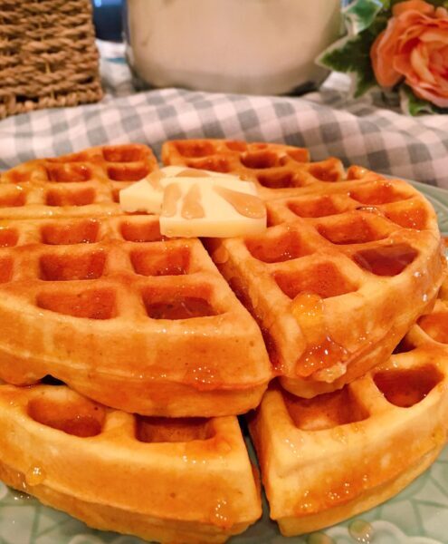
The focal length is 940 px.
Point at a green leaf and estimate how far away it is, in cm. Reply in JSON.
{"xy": [356, 55], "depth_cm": 53.3}
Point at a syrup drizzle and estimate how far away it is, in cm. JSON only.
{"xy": [317, 339], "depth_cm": 29.9}
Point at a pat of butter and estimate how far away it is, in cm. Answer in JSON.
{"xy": [157, 186], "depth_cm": 36.3}
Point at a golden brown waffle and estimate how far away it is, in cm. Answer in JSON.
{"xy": [256, 163], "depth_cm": 42.2}
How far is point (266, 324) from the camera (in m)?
0.309
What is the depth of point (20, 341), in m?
0.301
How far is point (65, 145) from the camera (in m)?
0.484
